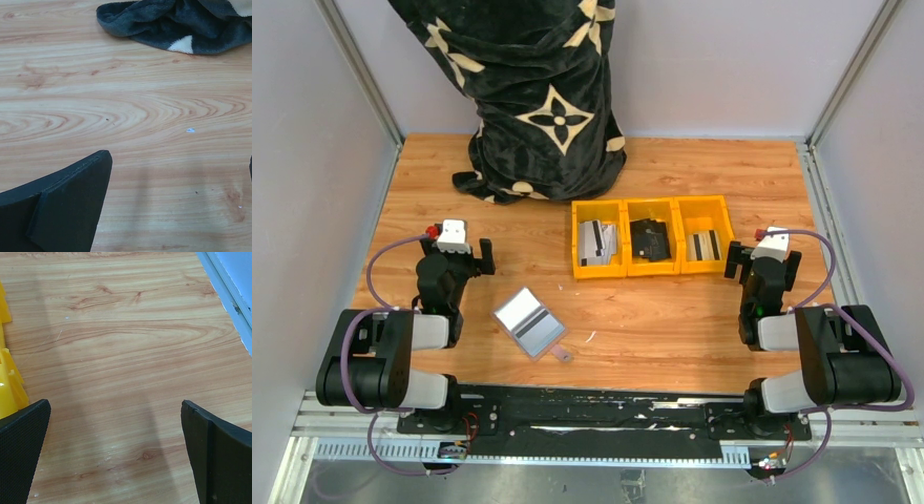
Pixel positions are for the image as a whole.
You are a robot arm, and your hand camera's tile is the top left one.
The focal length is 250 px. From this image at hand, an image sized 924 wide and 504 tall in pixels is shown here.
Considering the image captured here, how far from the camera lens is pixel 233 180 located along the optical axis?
205mm

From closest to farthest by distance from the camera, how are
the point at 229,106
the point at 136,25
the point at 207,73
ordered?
the point at 229,106, the point at 207,73, the point at 136,25

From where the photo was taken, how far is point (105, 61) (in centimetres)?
31.1

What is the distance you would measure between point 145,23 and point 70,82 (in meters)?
0.11

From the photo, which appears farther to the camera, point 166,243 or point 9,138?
point 9,138

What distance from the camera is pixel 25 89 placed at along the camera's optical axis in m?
0.31

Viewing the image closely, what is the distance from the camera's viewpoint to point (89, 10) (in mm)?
368

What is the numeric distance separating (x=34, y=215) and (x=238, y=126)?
200 mm

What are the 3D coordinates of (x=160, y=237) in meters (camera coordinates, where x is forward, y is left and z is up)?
(0.197, -0.027, -0.088)

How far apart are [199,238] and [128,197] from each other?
68mm

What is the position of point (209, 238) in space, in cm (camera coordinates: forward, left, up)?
(18.7, -6.4, -8.8)

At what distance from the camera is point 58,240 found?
4.03 inches

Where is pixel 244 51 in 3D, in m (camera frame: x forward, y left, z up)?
(0.275, -0.139, 0.088)

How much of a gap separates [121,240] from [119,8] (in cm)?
27.7

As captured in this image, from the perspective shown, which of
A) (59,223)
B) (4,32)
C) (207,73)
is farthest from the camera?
(4,32)

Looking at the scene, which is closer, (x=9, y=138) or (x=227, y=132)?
(x=227, y=132)

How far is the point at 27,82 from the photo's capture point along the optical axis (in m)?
0.32

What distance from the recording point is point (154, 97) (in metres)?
0.27

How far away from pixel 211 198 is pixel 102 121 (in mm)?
132

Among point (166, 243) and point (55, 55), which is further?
point (55, 55)

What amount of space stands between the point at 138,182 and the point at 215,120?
0.312 feet

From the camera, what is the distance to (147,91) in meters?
0.28

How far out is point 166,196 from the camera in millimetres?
212
